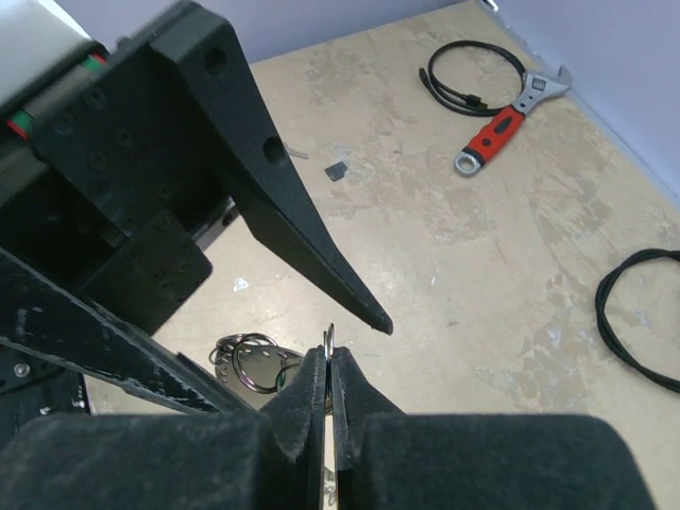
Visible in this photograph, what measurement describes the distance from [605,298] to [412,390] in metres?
0.24

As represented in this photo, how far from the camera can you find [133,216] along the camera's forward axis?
0.468ft

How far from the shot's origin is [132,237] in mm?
145

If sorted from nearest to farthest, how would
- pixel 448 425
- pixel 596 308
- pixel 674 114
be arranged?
pixel 448 425 → pixel 596 308 → pixel 674 114

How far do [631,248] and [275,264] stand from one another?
0.42 metres

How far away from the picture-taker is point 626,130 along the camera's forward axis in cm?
63.1

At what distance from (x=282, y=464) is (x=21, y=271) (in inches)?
4.03

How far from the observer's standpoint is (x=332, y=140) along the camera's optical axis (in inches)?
24.22

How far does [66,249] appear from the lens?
0.437 feet

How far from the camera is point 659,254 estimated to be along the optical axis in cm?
53.0

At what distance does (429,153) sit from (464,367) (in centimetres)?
28.3

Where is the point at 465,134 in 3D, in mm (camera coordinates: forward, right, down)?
(624, 169, -162)

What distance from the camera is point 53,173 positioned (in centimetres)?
12.2

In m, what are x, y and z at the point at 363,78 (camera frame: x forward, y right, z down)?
(0.674, 0.034, -0.257)

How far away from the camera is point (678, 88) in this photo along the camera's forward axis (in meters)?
0.56

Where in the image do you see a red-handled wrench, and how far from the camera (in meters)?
[502, 119], 0.615 meters

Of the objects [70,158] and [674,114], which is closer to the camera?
[70,158]

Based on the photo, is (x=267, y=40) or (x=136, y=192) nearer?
(x=136, y=192)
